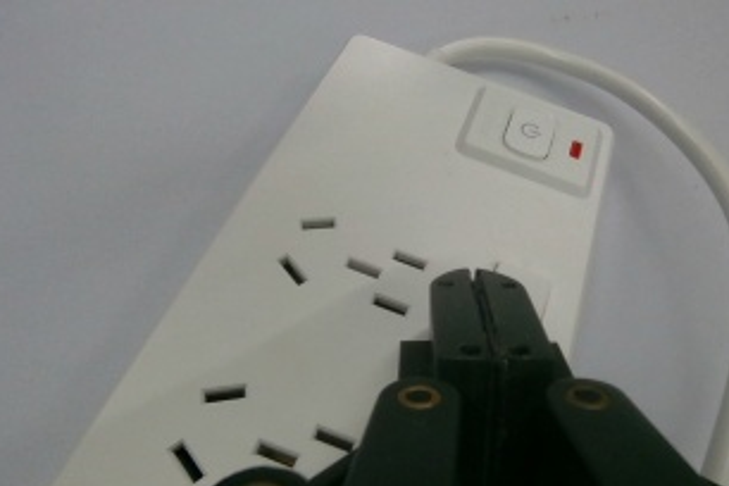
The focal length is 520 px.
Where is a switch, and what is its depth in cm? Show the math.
Location: (530, 132)
Edges: (507, 125), (550, 139)
Span in the image = sqrt((550 - 507)^2 + (139 - 125)^2) = 45 px
Actual span: about 1.3 cm
Distance from the camera = focal length * actual span / span in the image = 520 * 1.3 / 45 = 15.0 cm
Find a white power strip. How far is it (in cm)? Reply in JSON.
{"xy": [432, 175], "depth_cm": 13.4}
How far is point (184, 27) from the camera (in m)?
0.180
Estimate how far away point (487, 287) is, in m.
0.095
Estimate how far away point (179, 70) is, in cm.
17.1
